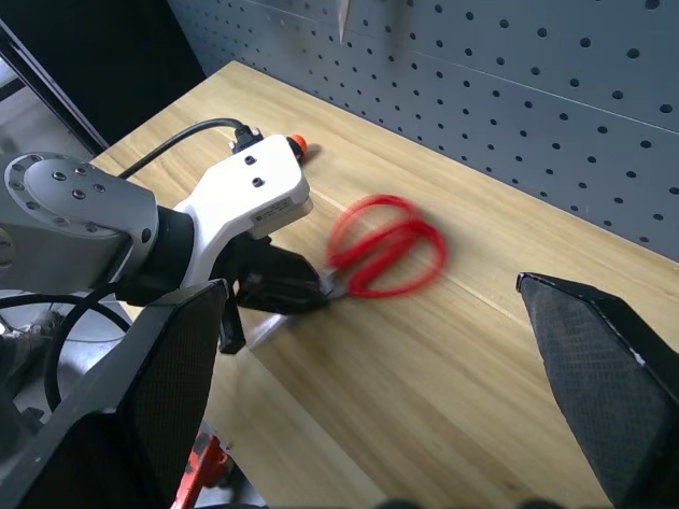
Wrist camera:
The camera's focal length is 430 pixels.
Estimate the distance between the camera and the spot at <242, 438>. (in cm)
approx. 28.3cm
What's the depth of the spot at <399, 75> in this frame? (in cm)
approx. 35.3cm
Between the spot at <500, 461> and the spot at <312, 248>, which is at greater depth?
the spot at <312, 248>
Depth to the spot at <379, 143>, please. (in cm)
approx. 41.4cm
